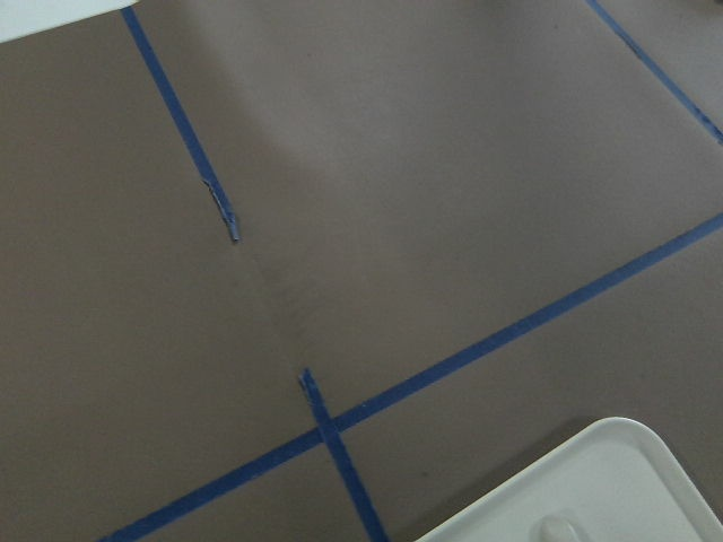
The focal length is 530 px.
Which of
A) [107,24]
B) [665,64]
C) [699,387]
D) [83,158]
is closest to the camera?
[699,387]

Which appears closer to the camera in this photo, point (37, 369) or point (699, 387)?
point (37, 369)

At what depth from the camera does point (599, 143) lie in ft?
1.396

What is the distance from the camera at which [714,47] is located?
18.87 inches

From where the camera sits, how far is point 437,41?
1.490ft

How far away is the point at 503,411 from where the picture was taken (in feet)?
1.105

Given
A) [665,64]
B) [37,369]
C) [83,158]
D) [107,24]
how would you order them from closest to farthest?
[37,369]
[83,158]
[107,24]
[665,64]

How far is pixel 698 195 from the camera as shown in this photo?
0.413m

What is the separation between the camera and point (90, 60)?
0.418m

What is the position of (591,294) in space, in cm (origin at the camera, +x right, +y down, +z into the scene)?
(16.3, 1.4, 37.4)

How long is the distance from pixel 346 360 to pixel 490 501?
0.398ft

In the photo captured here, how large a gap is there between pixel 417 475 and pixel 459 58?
13.27 inches

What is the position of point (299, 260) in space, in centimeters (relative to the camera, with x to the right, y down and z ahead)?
(-4.3, -1.0, 36.6)

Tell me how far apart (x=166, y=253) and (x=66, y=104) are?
153 mm

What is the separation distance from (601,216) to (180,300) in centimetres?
31.3

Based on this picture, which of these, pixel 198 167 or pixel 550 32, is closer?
pixel 198 167

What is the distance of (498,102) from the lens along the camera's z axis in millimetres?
434

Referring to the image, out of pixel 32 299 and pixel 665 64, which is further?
pixel 665 64

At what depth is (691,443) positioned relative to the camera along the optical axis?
13.34 inches

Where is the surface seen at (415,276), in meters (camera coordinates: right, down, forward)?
(0.037, 0.001, 0.368)

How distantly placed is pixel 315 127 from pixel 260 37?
0.101 m

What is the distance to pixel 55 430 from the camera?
313 millimetres

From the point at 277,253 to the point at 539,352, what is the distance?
0.627 feet
